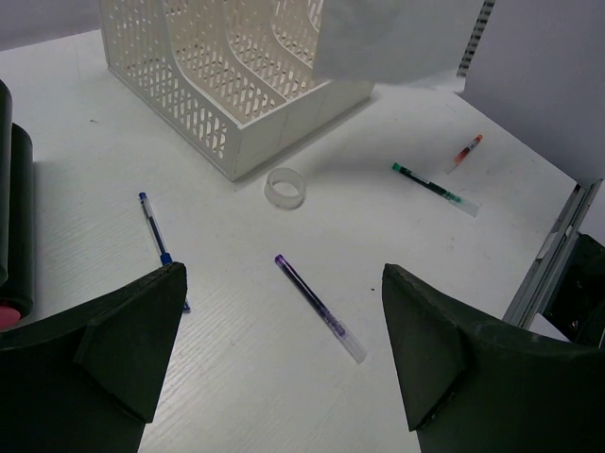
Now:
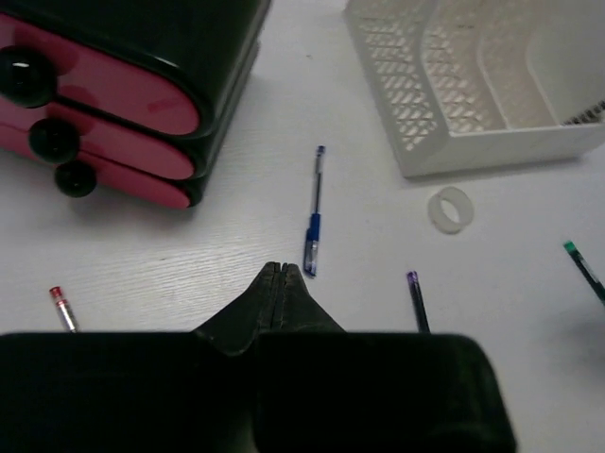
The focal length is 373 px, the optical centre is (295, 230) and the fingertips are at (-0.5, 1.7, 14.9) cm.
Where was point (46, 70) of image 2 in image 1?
out of view
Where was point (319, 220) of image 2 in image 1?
[170, 258]
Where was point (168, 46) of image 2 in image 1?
out of view
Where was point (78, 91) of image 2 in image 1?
out of view
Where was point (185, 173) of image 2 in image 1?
out of view
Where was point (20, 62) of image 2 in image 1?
out of view
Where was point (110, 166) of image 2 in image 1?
out of view
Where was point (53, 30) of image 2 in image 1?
out of view
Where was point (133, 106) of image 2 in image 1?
out of view
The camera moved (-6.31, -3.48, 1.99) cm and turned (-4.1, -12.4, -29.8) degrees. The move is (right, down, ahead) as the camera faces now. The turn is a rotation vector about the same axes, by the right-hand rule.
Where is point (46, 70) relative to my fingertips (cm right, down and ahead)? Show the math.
Match in image 1: out of view, so can't triangulate
Estimated depth ≈ 19.1 cm
Right of the camera ≈ -13.0 cm
Down from the camera ≈ -8.3 cm
Offset = (right, down, depth) - fingertips = (-13.0, -8.3, 19.1) - (-0.5, 1.7, 14.9) = (-12.5, -10.0, 4.2) cm
Between the fingers? no
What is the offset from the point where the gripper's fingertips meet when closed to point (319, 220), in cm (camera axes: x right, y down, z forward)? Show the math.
Match in image 1: (170, 258)
Lens distortion: small
With the camera's turn undone = (170, 258) rotated by (4.1, 12.4, 29.8) degrees = (261, 189)
Shift in x = 261 - 319 = -58 px
Pixels from centre = 261 - 295 = -34 px
Depth = (focal length × move right - pixels from centre × move ahead) / shift = (373 × (-6.31) - (-34) × 1.99) / (-58) = (-2353.63 - (-67.66)) / (-58) = -2285.97 / (-58) = 39.4 cm
Right of the camera = (x - centre x) × depth / focal length = (319 - 295) × 39.4 / 373 = 2.5 cm
Down from the camera = (y - centre y) × depth / focal length = (220 - 230) × 39.4 / 373 = -1.1 cm
Offset = (right, down, depth) - fingertips = (2.5, -1.1, 39.4) - (-0.5, 1.7, 14.9) = (3.0, -2.8, 24.5) cm
Between the fingers? no
